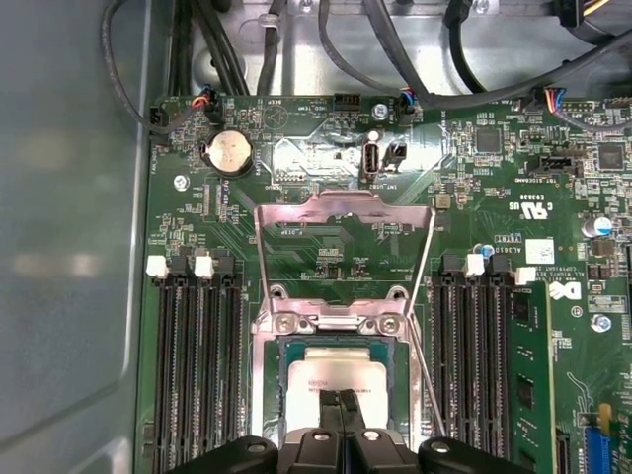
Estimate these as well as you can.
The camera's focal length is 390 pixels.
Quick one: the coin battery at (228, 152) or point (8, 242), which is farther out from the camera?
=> coin battery at (228, 152)
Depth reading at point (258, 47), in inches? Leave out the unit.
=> 8.3
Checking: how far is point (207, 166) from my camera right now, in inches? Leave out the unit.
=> 7.3
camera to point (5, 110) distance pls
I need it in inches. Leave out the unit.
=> 4.1
